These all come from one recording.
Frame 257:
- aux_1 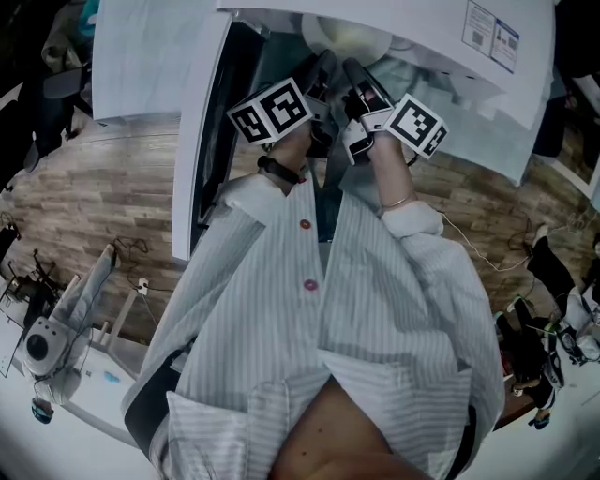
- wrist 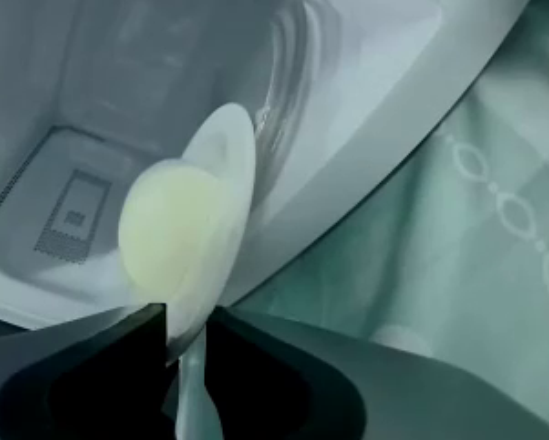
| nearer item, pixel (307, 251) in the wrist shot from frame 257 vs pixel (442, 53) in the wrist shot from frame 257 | Pixel (442, 53) in the wrist shot from frame 257. |
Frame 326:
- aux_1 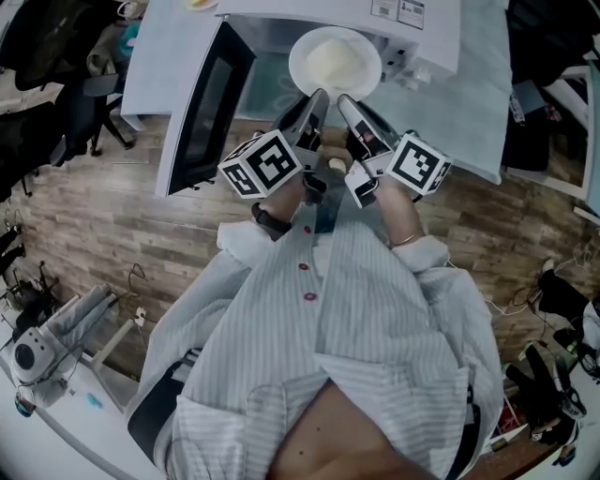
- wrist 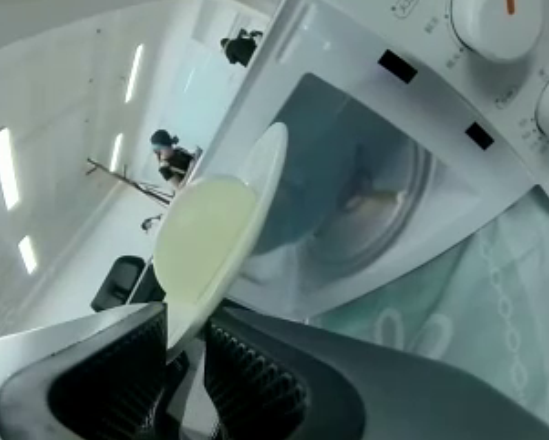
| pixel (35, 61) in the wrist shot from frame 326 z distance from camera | 2.116 metres. |
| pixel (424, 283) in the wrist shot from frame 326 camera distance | 0.292 metres. |
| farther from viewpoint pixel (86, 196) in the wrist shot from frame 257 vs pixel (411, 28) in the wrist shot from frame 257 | Pixel (86, 196) in the wrist shot from frame 257. |
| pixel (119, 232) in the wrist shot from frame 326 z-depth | 4.729 metres. |
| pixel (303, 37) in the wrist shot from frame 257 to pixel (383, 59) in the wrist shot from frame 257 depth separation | 0.041 metres. |
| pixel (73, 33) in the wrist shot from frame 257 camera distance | 0.214 metres. |
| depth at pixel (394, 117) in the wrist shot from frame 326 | 0.177 metres. |
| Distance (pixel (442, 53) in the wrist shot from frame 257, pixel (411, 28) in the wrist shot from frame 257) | 0.013 metres. |
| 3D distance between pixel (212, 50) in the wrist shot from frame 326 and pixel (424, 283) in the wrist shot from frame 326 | 5.164 metres. |
